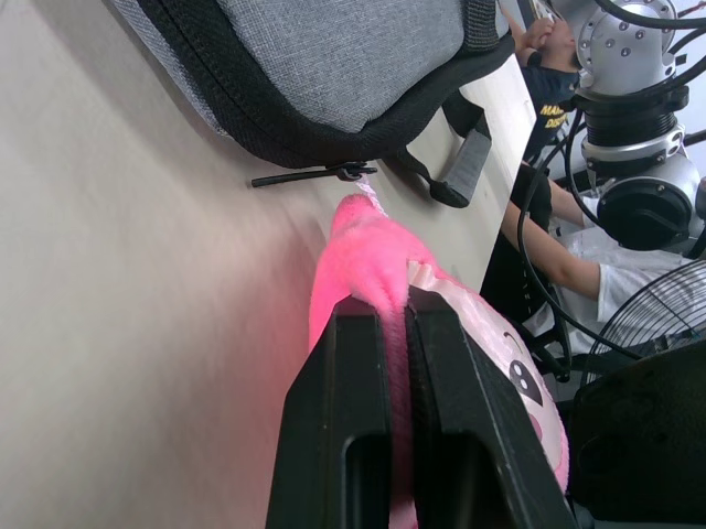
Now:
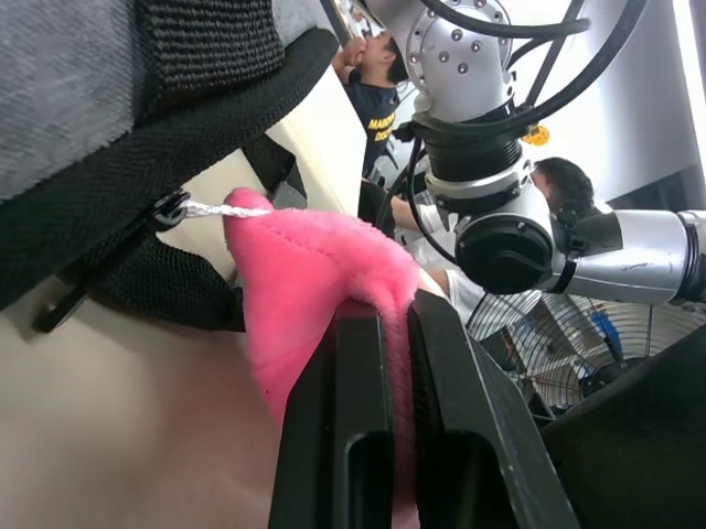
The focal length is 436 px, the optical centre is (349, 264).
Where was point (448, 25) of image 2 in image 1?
[615, 19]
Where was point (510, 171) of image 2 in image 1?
[659, 140]
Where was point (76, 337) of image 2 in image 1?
[374, 177]
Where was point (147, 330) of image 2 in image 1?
[397, 187]
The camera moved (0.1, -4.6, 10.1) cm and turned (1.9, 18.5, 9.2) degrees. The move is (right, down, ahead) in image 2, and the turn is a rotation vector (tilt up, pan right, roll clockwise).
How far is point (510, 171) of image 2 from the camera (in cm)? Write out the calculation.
Same point in image 1: (659, 140)
Lens distortion: too large to triangulate
Depth ≈ 26.2 cm
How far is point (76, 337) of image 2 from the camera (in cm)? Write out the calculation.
Same point in image 1: (374, 177)
Lens distortion: small
Corrected for the turn = (374, 177) rotated by (-1.9, -18.5, -9.2) degrees = (217, 198)
Shift in x = 217 − 76 = 141 px
Pixels from centre = 217 − 349 = -132 px
Depth = (focal length × move right − pixels from centre × move ahead) / shift = (436 × 0.1 − (-132) × 10.1) / 141 = (43.6 − (-1333.2)) / 141 = 1376.8 / 141 = 9.8 cm
